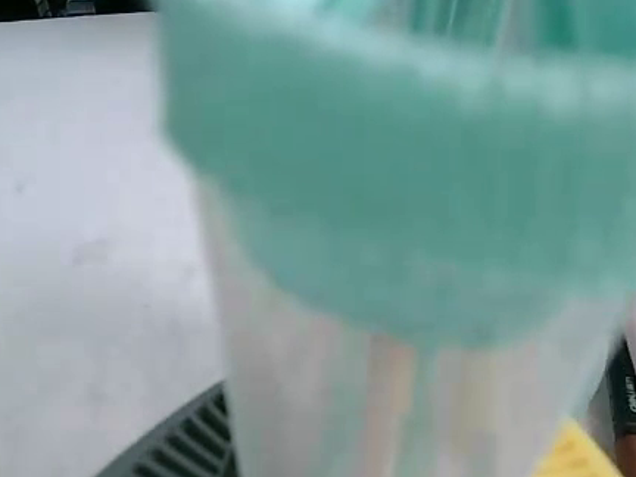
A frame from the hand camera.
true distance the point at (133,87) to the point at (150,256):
0.14 m
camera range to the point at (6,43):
0.43 m
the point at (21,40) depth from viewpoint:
0.43 m
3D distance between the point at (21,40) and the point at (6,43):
0.01 m
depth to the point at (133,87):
0.40 m
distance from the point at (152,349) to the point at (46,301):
0.06 m
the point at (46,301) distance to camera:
0.29 m
